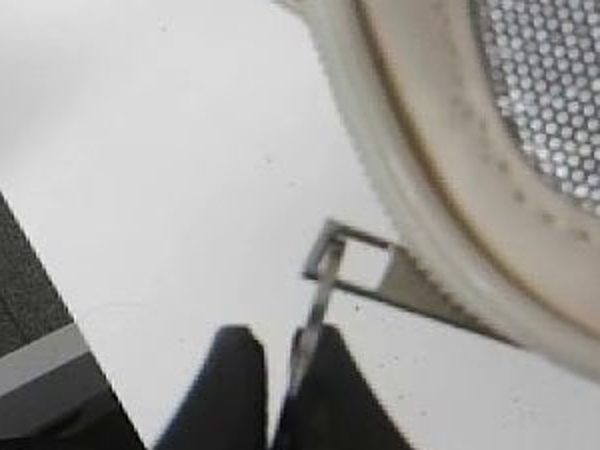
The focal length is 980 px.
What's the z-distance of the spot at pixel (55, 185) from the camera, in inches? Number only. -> 12.0
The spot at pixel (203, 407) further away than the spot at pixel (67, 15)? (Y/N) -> N
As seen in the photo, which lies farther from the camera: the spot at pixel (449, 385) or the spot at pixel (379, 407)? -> spot at pixel (449, 385)
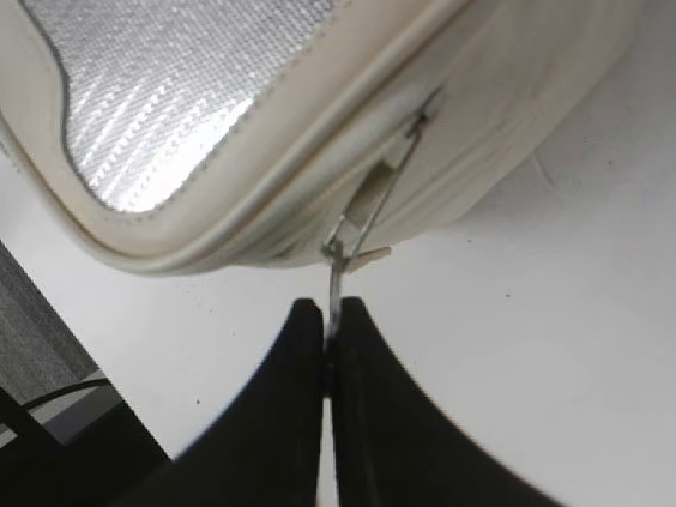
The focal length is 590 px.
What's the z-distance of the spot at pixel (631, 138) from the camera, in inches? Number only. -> 7.9
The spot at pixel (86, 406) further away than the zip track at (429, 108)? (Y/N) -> Y
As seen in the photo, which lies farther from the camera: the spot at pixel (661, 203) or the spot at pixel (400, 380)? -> spot at pixel (661, 203)
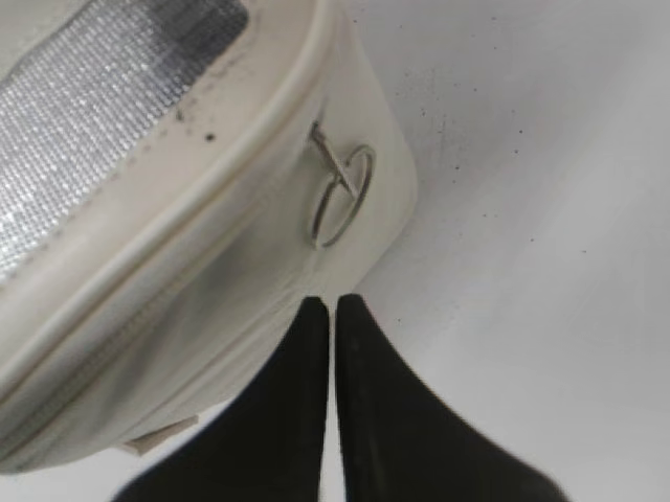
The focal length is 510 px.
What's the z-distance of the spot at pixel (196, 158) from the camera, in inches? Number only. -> 3.2
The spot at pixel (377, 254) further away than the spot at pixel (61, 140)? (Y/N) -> Y
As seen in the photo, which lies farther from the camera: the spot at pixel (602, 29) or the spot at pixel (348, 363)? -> spot at pixel (602, 29)
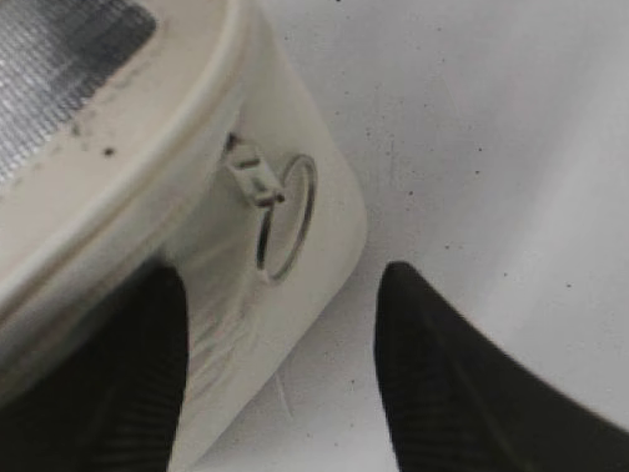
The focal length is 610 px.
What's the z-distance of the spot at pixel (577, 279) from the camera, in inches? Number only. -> 7.8
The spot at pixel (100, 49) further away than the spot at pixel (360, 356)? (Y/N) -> N
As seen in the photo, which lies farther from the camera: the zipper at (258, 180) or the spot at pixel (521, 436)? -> zipper at (258, 180)
